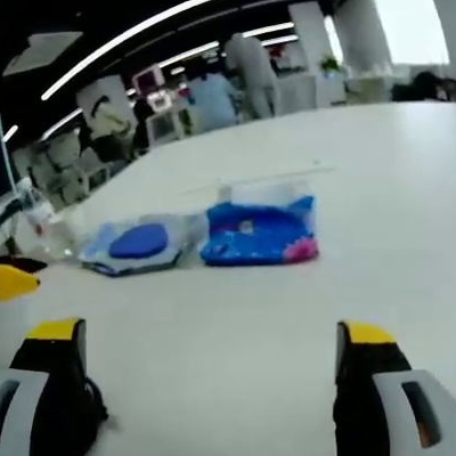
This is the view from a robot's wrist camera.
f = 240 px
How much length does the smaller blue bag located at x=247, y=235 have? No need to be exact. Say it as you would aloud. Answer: twelve centimetres
